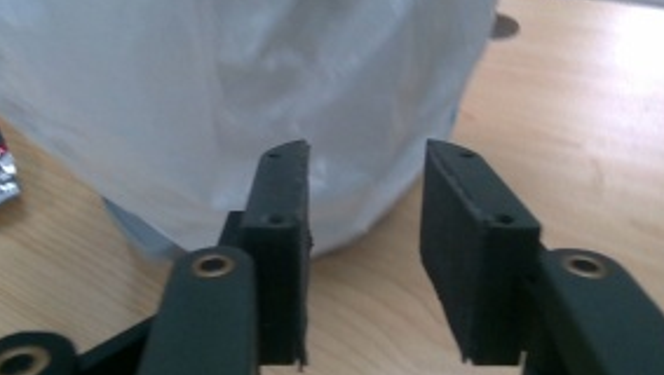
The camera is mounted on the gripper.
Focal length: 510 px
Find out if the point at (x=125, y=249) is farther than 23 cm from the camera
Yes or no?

yes

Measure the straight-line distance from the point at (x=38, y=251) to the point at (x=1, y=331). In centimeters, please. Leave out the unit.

5.1

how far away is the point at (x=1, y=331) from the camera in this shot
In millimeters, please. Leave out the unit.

268

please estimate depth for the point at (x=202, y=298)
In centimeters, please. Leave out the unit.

6.4

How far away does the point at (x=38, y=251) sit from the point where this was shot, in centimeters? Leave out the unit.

30.3

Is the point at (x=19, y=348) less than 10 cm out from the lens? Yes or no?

yes

